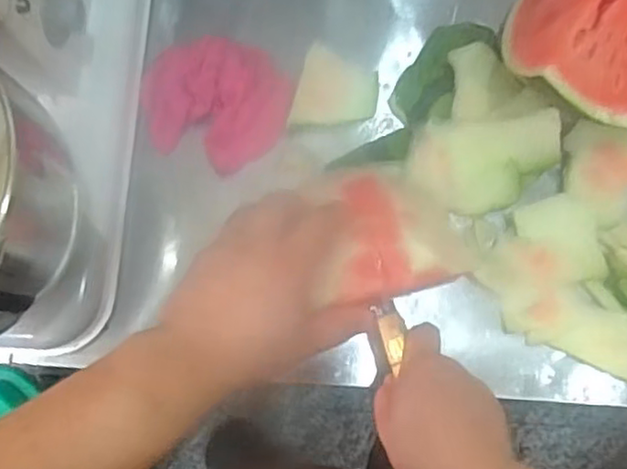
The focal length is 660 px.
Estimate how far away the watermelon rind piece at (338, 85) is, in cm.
62.3
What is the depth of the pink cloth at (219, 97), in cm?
61.6
